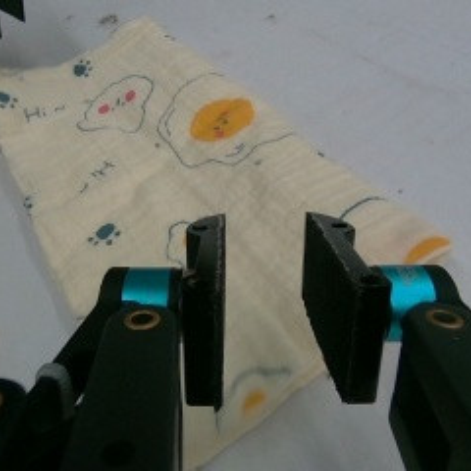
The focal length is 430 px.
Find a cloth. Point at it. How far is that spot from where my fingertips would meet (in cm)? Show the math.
Where the fingertips would meet: pixel (255, 259), depth: about 11.2 cm
Cloth: pixel (144, 146), depth: about 25.9 cm
Forward = object depth - fingertip depth = 25.9 - 11.2 = 14.7 cm
Right of the fingertips: about -5.6 cm
Down from the fingertips: about -6.0 cm
Total distance = sqrt(forward^2 + right^2 + down^2) = sqrt(14.7^2 + (-5.6)^2 + (-6.0)^2) = 16.8 cm
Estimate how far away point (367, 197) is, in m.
0.196
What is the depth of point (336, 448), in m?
0.138
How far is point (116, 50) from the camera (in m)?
0.341
